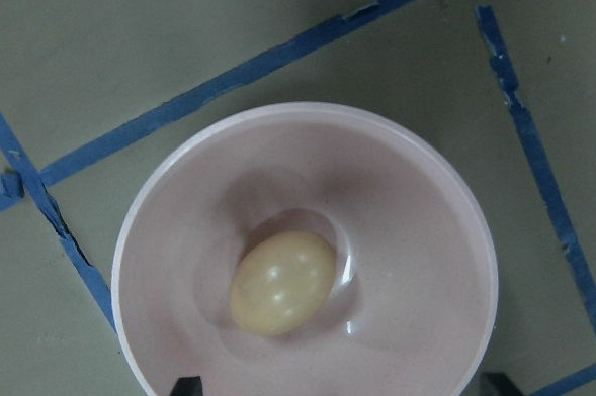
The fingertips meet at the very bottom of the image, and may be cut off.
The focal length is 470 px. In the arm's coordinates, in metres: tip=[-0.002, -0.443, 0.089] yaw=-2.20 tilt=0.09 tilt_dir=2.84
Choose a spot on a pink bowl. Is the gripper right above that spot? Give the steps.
Pink bowl: at (353, 383)
Going straight down, the gripper lands at: (320, 298)
Gap right in the picture ≈ 0.013 m
Gap up in the picture ≈ -0.031 m
Picture right, in the arm's axes = (cos(yaw), sin(yaw)) = (cos(-2.20), sin(-2.20)) = (-0.589, -0.808)
Picture up, in the arm's axes = (-sin(yaw), cos(yaw)) = (0.808, -0.589)
Move = gap right × picture right + gap up × picture up = 0.013 × (-0.589, -0.808) + (-0.031) × (0.808, -0.589) = (-0.033, 0.008) m
New position = tip + move = (-0.002, -0.443) + (-0.033, 0.008) = (-0.035, -0.435) m
Length of the move = √((-0.033)² + 0.008²) = 0.034 m
Lined up (within 0.02 m)? 0.034 ≥ 0.02, so no
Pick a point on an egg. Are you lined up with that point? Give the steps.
Egg: at (283, 279)
Going straight down, the gripper lands at: (320, 298)
Gap right in the picture ≈ -0.019 m
Gap up in the picture ≈ 0.021 m
Picture right, in the arm's axes = (cos(yaw), sin(yaw)) = (cos(-2.20), sin(-2.20)) = (-0.589, -0.808)
Picture up, in the arm's axes = (-sin(yaw), cos(yaw)) = (0.808, -0.589)
Move = gap right × picture right + gap up × picture up = -0.019 × (-0.589, -0.808) + 0.021 × (0.808, -0.589) = (0.028, 0.003) m
New position = tip + move = (-0.002, -0.443) + (0.028, 0.003) = (0.026, -0.440) m
Length of the move = √(0.028² + 0.003²) = 0.028 m
Lined up (within 0.02 m)? 0.028 ≥ 0.02, so no
